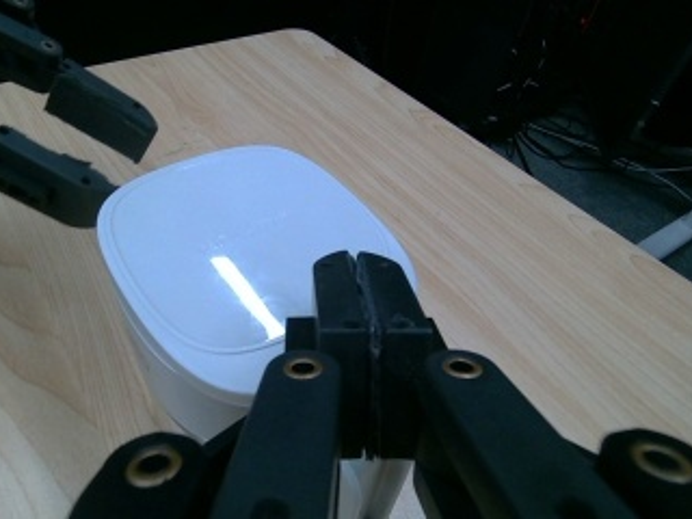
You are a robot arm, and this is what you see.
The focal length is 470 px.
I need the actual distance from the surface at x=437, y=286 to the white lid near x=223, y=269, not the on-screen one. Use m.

Approximately 0.204 m.

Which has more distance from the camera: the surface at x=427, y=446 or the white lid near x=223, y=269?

The white lid near x=223, y=269.

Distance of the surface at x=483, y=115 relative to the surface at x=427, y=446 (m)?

Approximately 1.613 m.

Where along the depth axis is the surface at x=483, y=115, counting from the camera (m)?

Approximately 1.547 m.

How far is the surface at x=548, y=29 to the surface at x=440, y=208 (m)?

Approximately 1.561 m.

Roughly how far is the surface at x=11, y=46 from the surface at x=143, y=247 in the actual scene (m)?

Approximately 0.120 m.

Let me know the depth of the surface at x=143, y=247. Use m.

Approximately 0.101 m.

